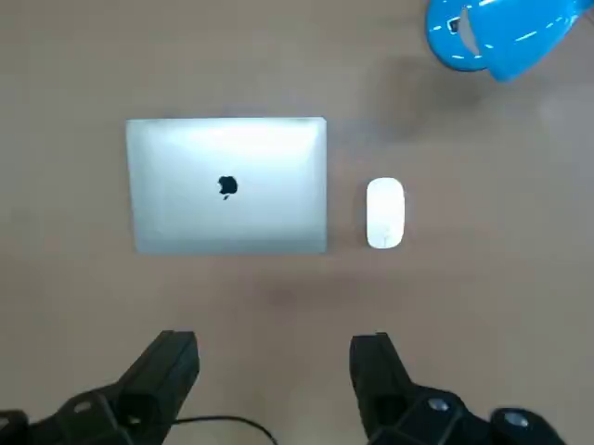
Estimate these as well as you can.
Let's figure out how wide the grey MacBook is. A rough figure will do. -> around 21 cm
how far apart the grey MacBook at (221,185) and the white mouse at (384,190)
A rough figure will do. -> around 25 cm
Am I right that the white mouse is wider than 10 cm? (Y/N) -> N
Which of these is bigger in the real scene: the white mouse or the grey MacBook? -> the grey MacBook
